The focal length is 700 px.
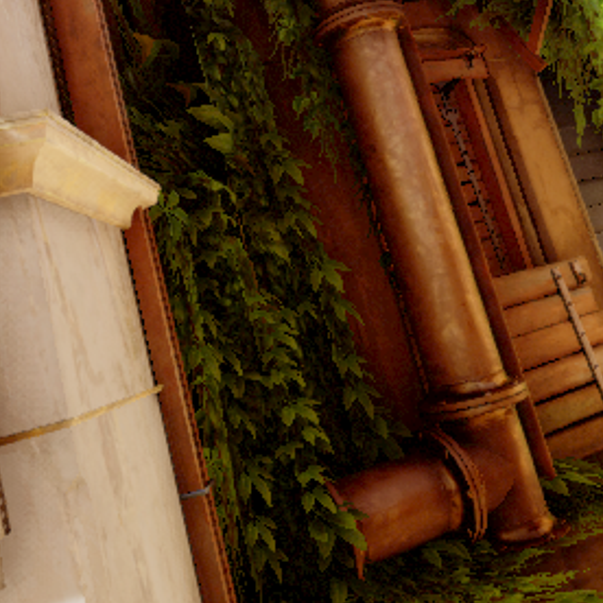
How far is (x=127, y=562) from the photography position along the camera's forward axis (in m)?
2.38

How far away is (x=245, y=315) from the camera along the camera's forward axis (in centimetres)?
421

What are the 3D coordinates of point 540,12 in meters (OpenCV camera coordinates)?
(2.14, -2.61, 6.04)

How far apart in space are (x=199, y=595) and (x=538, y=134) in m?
5.30

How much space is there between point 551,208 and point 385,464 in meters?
3.25

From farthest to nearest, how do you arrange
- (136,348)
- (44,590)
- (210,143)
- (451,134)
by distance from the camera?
(451,134) → (210,143) → (136,348) → (44,590)

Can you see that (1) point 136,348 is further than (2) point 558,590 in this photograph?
No

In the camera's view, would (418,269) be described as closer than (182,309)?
No

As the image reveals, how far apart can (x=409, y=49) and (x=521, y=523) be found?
341 cm

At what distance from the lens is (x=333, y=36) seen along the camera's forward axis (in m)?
4.94

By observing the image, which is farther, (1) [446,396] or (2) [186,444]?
(1) [446,396]

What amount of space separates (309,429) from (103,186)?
214cm

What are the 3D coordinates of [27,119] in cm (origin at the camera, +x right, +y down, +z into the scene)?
(-84, -57, 204)

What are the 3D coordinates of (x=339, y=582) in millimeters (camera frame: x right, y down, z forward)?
(188, 1450, 4074)

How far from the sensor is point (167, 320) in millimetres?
3266

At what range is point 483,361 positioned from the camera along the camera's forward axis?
190 inches

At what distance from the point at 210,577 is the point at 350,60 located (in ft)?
11.4

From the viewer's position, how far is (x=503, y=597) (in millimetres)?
4115

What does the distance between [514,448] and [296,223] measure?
2042 mm

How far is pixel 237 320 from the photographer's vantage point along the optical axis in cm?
412

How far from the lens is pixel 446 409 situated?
4.77 meters

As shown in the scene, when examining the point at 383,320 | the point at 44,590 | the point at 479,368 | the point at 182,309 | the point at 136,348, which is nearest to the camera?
the point at 44,590

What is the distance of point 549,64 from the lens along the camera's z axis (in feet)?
22.1
